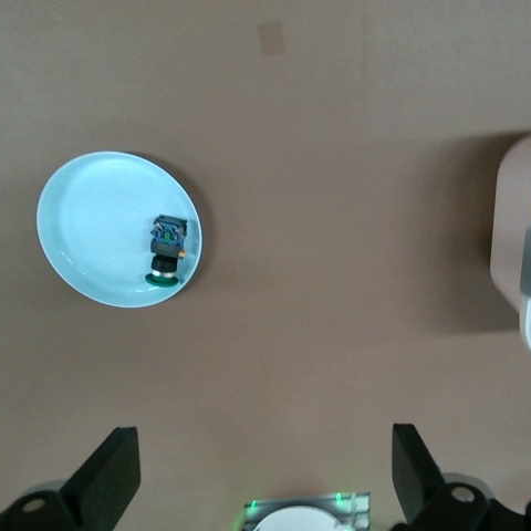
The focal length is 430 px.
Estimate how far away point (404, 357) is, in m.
0.579
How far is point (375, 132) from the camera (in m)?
0.472
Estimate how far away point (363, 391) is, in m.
0.597
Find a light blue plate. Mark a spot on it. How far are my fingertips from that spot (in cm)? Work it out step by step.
Where the fingertips would meet: at (268, 432), depth ≈ 16.4 cm
Light blue plate: at (101, 201), depth ≈ 49.0 cm
Ahead = object depth − fingertip depth = 49.0 − 16.4 = 32.6 cm
Right of the fingertips ≈ -21.3 cm
Down from the fingertips ≈ -14.1 cm
Total distance = √(ahead² + right² + down²) = √(32.6² + (-21.3)² + (-14.1)²) = 41.4 cm
